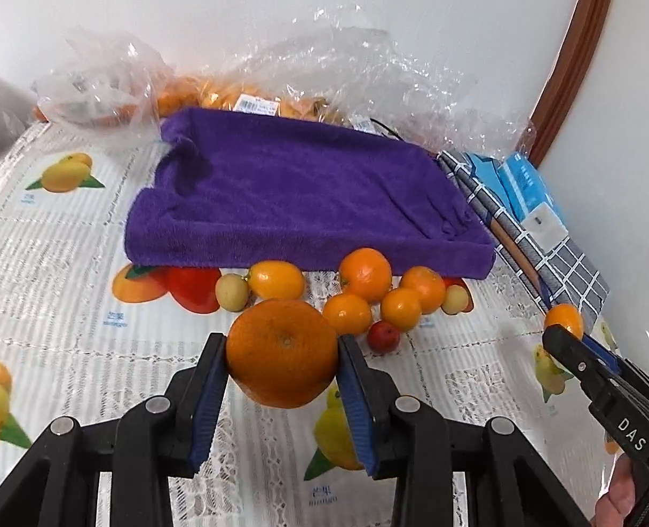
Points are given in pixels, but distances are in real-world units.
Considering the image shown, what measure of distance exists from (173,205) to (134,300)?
7.3 cm

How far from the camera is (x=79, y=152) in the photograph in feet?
0.886

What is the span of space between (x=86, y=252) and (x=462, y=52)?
667 millimetres

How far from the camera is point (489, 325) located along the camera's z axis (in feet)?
0.989

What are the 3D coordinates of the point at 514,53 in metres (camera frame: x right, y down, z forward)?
(0.418, -0.431, 0.498)

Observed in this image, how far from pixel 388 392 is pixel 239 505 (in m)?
0.125

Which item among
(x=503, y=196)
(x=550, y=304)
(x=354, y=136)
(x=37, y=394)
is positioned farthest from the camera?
(x=503, y=196)

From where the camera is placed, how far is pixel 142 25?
34.1cm

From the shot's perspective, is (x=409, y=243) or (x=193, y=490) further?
(x=409, y=243)

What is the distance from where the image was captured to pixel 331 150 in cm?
41.4

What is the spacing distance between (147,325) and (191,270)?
0.187 ft

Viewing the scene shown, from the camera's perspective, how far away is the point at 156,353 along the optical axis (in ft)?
0.595

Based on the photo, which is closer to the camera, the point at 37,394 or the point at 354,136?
the point at 37,394

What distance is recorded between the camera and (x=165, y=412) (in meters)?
0.067

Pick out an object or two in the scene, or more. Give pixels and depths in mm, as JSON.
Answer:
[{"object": "tablecloth", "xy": [36, 327], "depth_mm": 154}, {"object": "large orange", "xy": [283, 353], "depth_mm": 100}, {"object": "towel", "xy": [303, 204], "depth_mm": 321}]

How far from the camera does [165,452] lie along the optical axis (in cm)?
5.9

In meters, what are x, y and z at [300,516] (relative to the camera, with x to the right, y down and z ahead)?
(-0.008, 0.142, 0.144)

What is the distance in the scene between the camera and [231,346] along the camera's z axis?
0.104 metres
